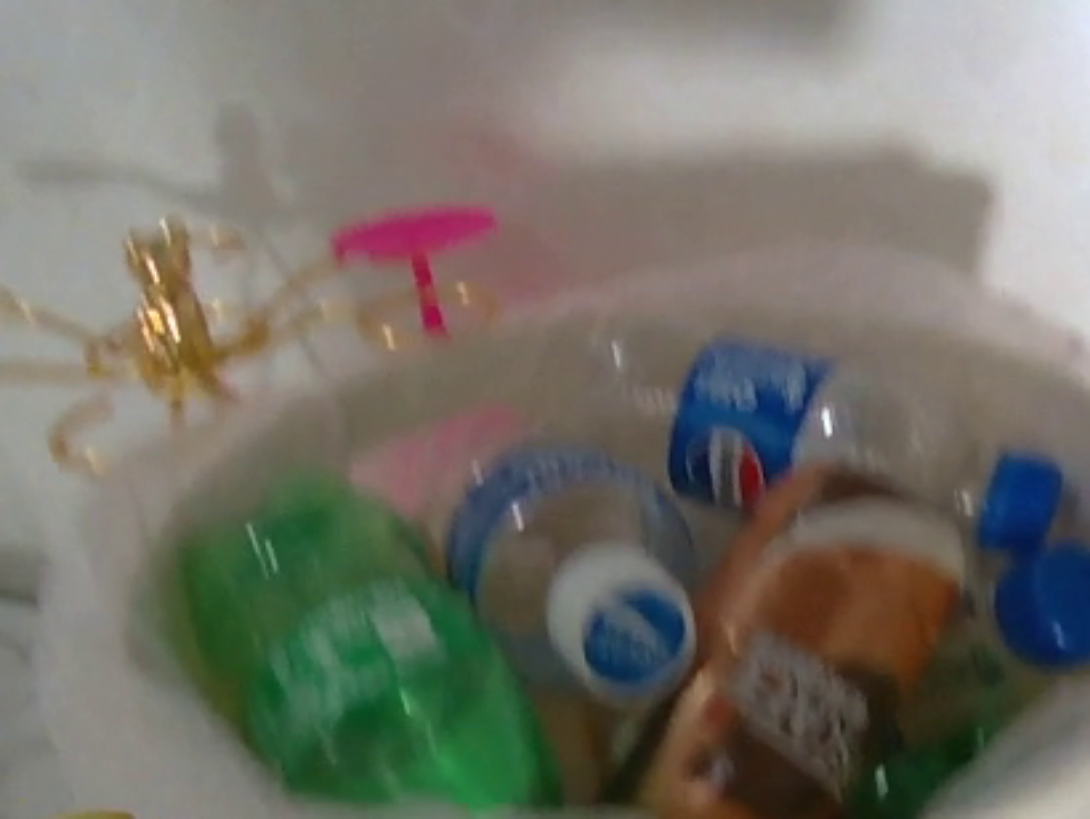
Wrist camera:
For the bottle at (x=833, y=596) versus the blue label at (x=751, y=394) in the camera frame, the vertical direction is down.
In order to be centred horizontally, the blue label would have to be shifted to the left.
Answer: to be horizontally centred in the photo, the bottle moves left.
